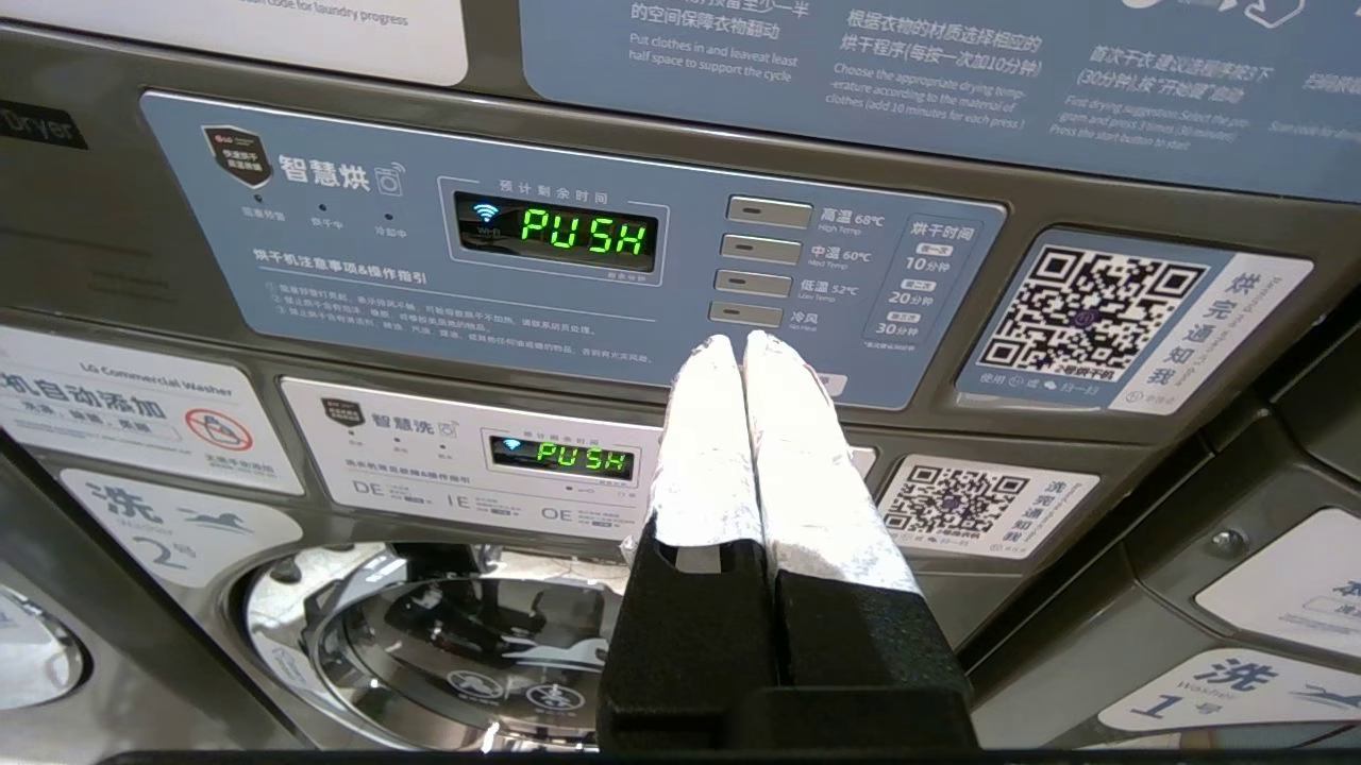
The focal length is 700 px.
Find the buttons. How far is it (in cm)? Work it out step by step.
Pixel: (767, 213)
Opposite edges: (728, 207), (810, 217)
Size in pixels = √((810 − 728)² + (217 − 207)²) = 83 px
Actual size ≈ 2.7 cm
Distance from the camera = focal length × actual size ÷ size in pixels = 700 × 2.7 ÷ 83 = 22.8 cm
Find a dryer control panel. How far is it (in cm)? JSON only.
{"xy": [351, 266], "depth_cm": 25.6}
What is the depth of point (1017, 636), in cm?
54.4
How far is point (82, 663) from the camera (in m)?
0.694
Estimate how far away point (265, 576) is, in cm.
49.3
